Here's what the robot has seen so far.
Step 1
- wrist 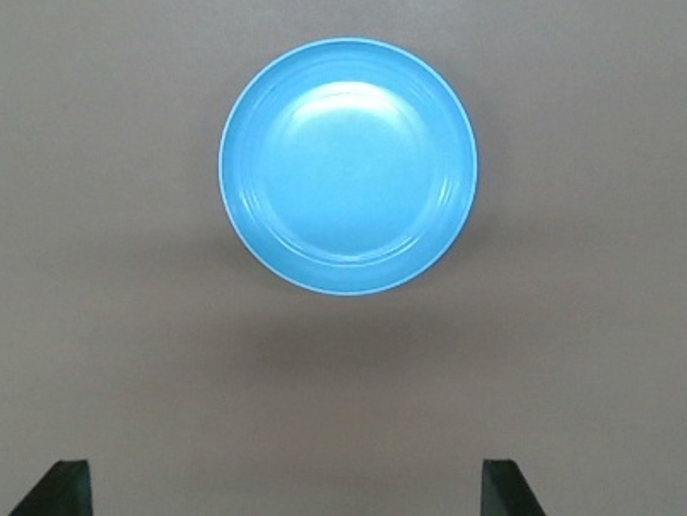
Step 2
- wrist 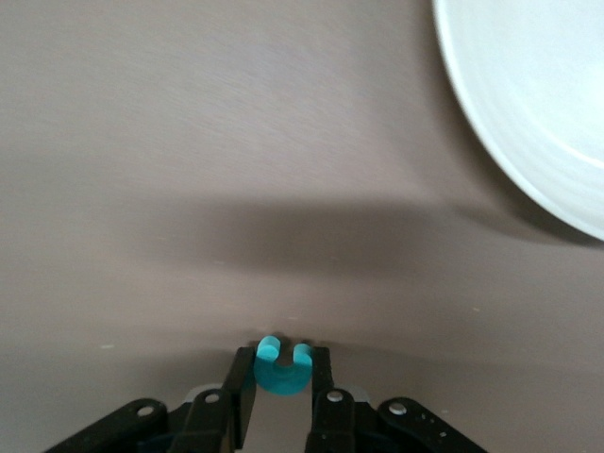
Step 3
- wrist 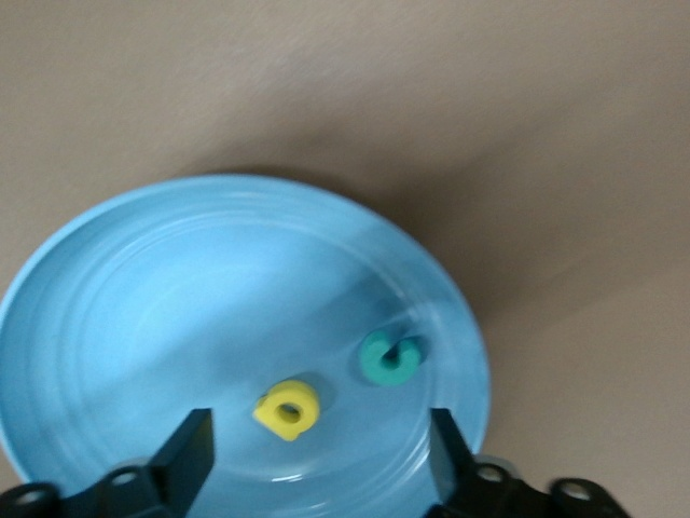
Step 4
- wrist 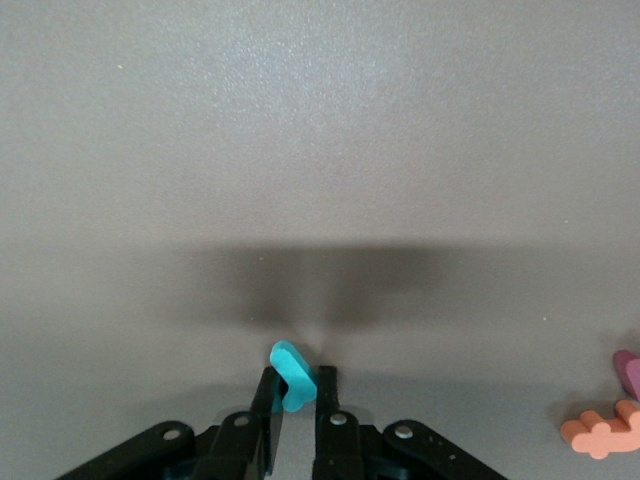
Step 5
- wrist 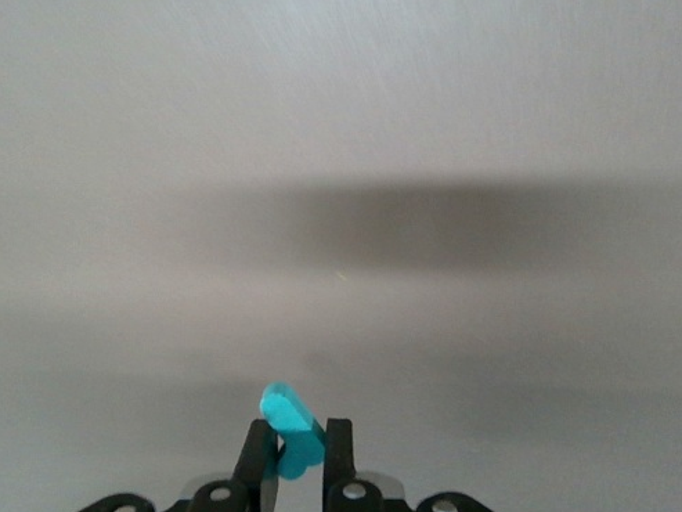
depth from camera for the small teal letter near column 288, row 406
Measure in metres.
0.146
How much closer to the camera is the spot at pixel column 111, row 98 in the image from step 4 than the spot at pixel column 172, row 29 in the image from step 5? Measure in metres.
0.033
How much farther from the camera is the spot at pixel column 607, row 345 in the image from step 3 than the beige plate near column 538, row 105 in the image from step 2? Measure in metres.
0.053
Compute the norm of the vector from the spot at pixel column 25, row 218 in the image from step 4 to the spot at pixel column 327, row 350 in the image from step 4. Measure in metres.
0.126
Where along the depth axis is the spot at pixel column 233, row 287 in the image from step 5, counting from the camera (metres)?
0.194
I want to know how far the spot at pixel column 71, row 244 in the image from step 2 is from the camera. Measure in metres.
0.160
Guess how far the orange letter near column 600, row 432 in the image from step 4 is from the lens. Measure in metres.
0.153
